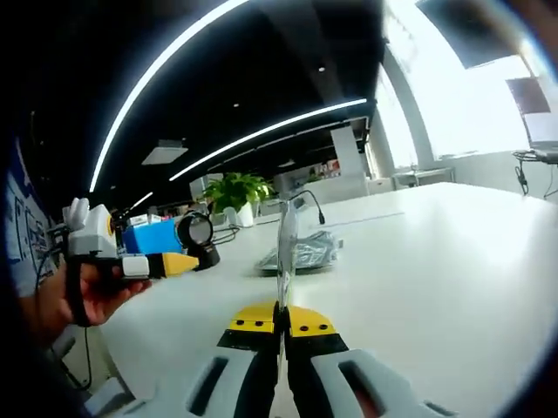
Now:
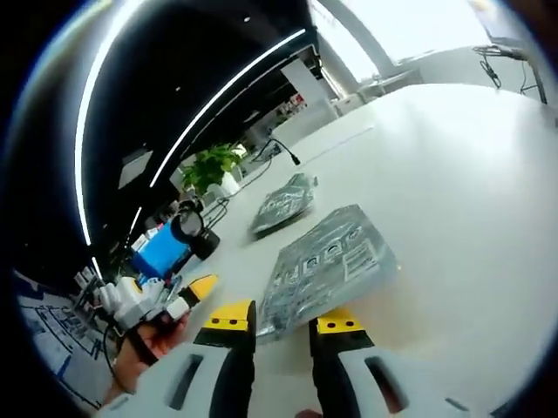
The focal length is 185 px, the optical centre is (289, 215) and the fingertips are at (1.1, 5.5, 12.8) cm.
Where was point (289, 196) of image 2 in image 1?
[309, 248]
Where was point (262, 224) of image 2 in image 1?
[274, 264]
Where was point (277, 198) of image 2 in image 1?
[297, 246]
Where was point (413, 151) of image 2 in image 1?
[434, 243]
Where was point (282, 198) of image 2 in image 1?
[302, 248]
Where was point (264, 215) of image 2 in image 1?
[277, 257]
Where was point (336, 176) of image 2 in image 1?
[362, 246]
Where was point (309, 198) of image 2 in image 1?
[332, 258]
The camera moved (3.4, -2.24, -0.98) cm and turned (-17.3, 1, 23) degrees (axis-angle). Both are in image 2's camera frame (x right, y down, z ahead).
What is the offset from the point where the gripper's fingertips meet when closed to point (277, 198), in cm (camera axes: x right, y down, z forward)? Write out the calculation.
Same point in image 1: (297, 246)
Lens distortion: small
Corrected for the turn = (297, 246) rotated by (17.3, -1, -23) degrees = (294, 186)
Disparity in x = 294 - 277 = 17 px
Pixels from centre = 294 - 289 = 5 px
Depth = (focal length * move right - pixels from centre * move ahead) / disparity = (185 * 3.4 - 5 * (-0.98)) / 17 = (629 - (-4.9)) / 17 = 633.9 / 17 = 37.3 cm
Right of the camera: about -2.3 cm
Down from the camera: about -3.2 cm
Offset = (right, down, depth) - fingertips = (-2.3, -3.2, 37.3) - (1.1, 5.5, 12.8) = (-3.4, -8.7, 24.5) cm
Between the fingers? no
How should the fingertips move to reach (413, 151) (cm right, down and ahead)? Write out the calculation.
Same point in image 1: (434, 243)
Lens distortion: too large to triangulate
Depth by eye: about 22.0 cm
Right of the camera: about 18.7 cm
Down from the camera: about -9.5 cm
Offset = (right, down, depth) - fingertips = (18.7, -9.5, 22.0) - (1.1, 5.5, 12.8) = (17.6, -15.0, 9.2) cm
Between the fingers? no
